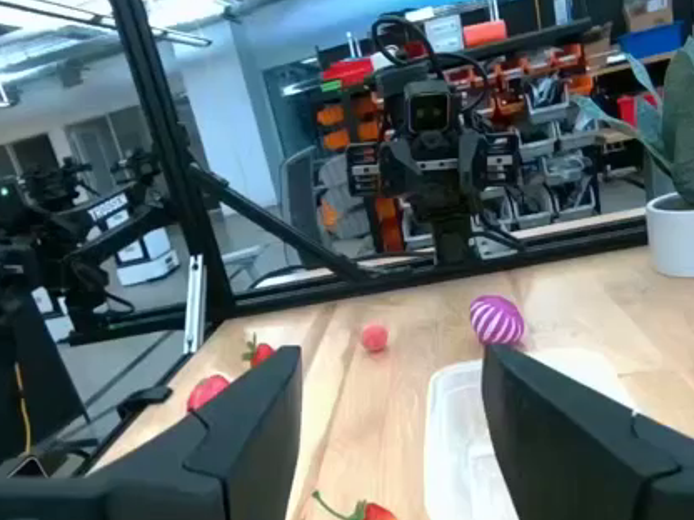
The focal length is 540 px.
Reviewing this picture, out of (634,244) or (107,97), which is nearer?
(634,244)

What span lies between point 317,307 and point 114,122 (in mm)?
4378

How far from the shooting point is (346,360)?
0.586 metres

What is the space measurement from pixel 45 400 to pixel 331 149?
1882mm

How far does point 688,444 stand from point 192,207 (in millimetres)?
772

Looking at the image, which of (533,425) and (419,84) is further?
(419,84)

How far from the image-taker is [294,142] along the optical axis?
15.833ft

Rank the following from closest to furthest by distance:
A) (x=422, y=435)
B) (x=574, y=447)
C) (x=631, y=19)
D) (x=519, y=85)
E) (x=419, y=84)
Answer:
(x=574, y=447) < (x=422, y=435) < (x=419, y=84) < (x=519, y=85) < (x=631, y=19)

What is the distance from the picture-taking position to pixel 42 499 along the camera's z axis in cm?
3.3

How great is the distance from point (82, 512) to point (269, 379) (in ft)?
0.175

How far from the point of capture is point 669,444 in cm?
6.4

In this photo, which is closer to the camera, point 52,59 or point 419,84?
point 419,84

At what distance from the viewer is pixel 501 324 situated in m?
0.514

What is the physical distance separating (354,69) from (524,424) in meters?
2.850

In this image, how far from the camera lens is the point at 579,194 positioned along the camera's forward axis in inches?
92.91

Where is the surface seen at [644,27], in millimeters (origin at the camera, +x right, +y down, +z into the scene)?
(2384, -1860, 4353)

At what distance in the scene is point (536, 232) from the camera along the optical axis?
2.764ft

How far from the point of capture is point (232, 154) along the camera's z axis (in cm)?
490.2

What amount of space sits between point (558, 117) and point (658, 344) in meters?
2.015

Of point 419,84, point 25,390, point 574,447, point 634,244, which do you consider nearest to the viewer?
point 574,447

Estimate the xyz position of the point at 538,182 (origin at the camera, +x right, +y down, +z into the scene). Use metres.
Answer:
(0.840, -0.340, 2.382)

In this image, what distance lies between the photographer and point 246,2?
457.7 centimetres

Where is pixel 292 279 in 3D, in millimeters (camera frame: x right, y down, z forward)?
(-92, 33, 911)
